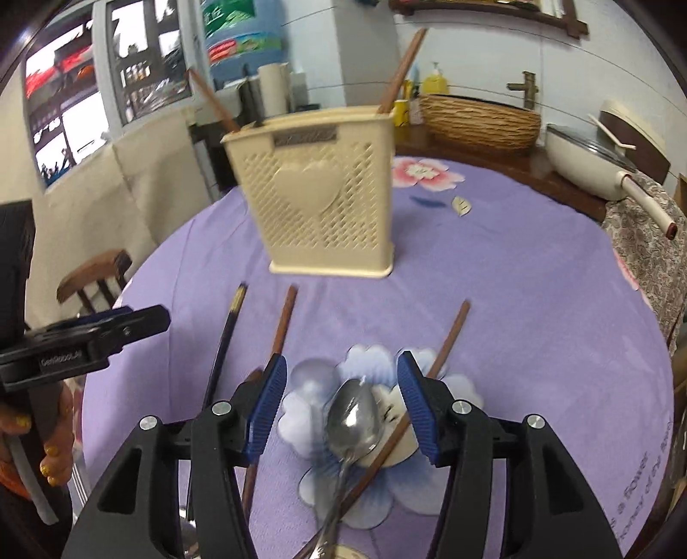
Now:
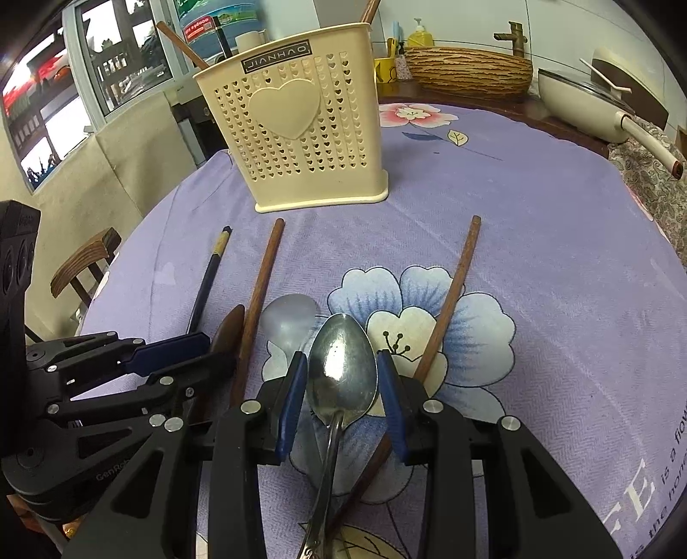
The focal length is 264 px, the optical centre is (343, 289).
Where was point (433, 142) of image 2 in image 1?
[438, 211]
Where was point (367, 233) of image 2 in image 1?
[370, 310]
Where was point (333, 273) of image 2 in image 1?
[339, 347]
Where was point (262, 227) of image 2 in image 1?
[277, 290]
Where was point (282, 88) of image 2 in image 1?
[308, 169]
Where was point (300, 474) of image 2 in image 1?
[307, 506]
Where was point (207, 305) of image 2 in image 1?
[225, 363]
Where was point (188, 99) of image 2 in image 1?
[205, 122]
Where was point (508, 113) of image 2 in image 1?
[513, 172]
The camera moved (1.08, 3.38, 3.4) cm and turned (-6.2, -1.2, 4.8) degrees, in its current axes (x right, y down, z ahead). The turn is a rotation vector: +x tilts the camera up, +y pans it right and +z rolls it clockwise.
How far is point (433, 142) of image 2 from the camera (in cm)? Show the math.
In image 1: (438, 211)
Lens distortion: too large to triangulate
Depth ≈ 29.2 cm
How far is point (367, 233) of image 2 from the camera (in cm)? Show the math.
In image 1: (370, 310)
Lens distortion: small
Corrected for the turn = (370, 310) rotated by (6.2, 1.2, -4.8) degrees = (376, 279)
Parallax in y = 279 − 233 = 46 px
Pixels from centre = 279 − 289 = -10 px
Depth = (focal length × move down − pixels from centre × move ahead) ÷ parallax = (264 × 3.38 − (-10) × 3.4) ÷ 46 = (892.32 − (-34)) ÷ 46 = 926.32 ÷ 46 = 20.1 cm
